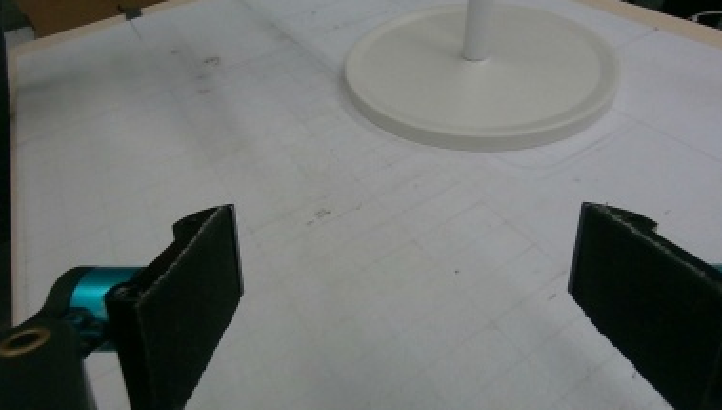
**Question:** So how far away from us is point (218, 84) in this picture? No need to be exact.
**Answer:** Point (218, 84) sits about 36 centimetres away.

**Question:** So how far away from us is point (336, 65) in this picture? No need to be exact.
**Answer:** Point (336, 65) sits about 36 centimetres away.

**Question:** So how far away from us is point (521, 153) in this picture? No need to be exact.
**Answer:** Point (521, 153) sits about 26 centimetres away.

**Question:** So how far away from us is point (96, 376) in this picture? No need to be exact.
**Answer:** Point (96, 376) sits about 19 centimetres away.

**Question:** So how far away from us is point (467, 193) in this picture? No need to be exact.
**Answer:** Point (467, 193) sits about 24 centimetres away.

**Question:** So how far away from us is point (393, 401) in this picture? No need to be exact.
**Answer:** Point (393, 401) sits about 16 centimetres away.

